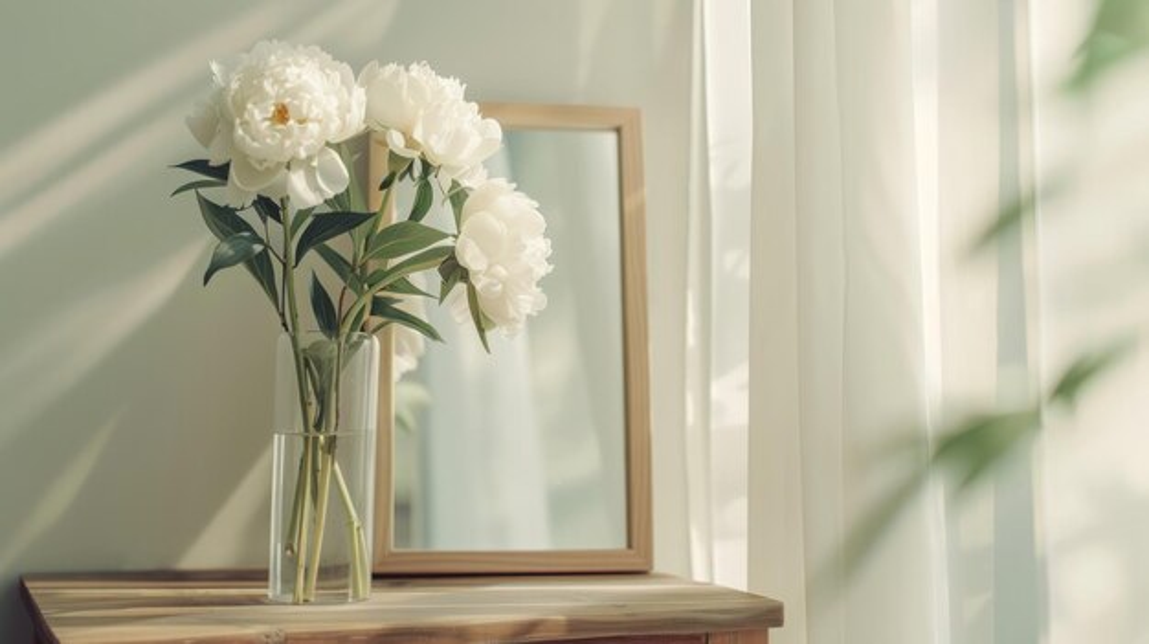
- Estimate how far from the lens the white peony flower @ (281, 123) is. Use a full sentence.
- The scene depth at the white peony flower @ (281, 123) is 1.94m.
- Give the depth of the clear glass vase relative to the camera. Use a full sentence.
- The clear glass vase lies at roughly 2.01m from the camera.
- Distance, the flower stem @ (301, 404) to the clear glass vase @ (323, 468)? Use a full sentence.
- Between the flower stem @ (301, 404) and the clear glass vase @ (323, 468), the distance is 0.06m.
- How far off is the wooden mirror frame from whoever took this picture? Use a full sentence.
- The wooden mirror frame is at a depth of 2.33m.
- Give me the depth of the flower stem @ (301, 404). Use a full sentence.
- Looking through the camera, the flower stem @ (301, 404) is about 2.03m away.
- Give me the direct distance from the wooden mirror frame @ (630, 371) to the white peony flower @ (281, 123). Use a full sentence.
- From the wooden mirror frame @ (630, 371) to the white peony flower @ (281, 123) it is 0.53m.
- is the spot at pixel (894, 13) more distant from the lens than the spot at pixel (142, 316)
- no
